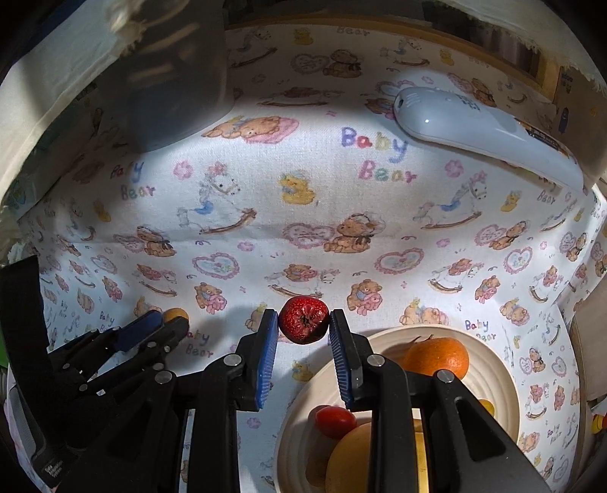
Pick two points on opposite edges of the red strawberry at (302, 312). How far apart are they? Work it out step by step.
Physical span ≈ 2.6 cm
Endpoints: (301, 344), (304, 295)
Span in pixels = √((304 - 301)² + (344 - 295)²) = 49 px
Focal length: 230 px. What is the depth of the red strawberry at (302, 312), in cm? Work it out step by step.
Distance from the camera = focal length × physical span / span in pixels = 230 × 2.6 / 49 = 12.2 cm
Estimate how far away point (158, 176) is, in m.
0.10
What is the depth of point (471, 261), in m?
0.15
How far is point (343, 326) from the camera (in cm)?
10.2
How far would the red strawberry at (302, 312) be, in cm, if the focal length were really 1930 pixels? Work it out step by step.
Distance from the camera = focal length × physical span / span in pixels = 1930 × 2.6 / 49 = 102.4 cm
